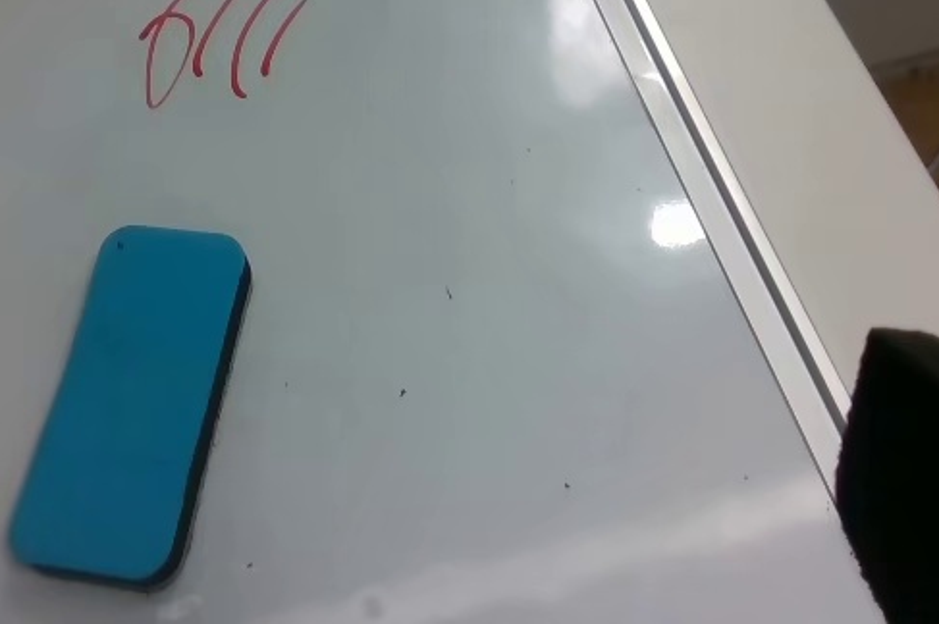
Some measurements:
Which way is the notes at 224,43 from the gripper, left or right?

left

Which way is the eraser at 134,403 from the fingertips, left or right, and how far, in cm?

6.6 to the left

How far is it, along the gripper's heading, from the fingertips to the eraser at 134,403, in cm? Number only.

21.9

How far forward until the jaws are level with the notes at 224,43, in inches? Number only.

14.3

